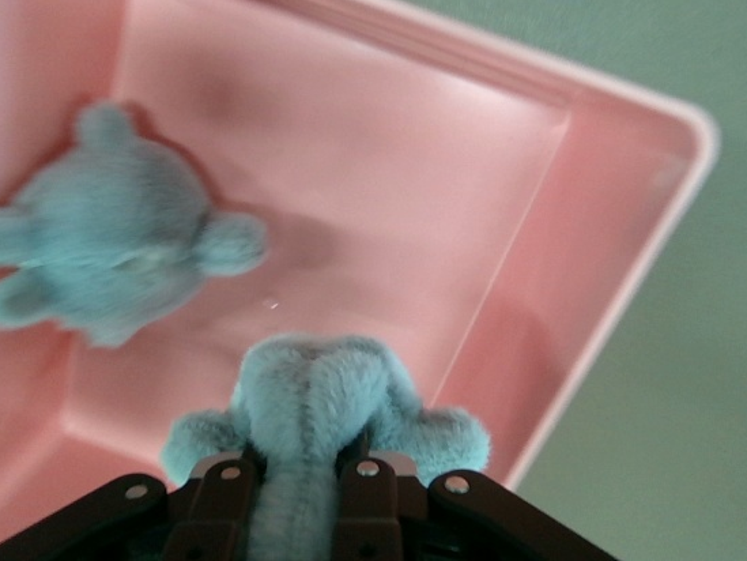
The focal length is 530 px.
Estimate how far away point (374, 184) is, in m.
0.27
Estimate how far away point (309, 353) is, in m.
0.15
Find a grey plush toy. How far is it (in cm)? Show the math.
Location: (114, 234)
Edge pixels: (17, 327), (190, 169)
Apparent size = √((190 − 17)² + (327 − 169)²) = 234 px
True size ≈ 9.8 cm
Distance from the camera = focal length × true size / apparent size = 530 × 9.8 / 234 = 22.2 cm
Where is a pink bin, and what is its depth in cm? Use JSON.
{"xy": [468, 196], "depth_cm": 26.4}
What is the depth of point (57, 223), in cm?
20.9
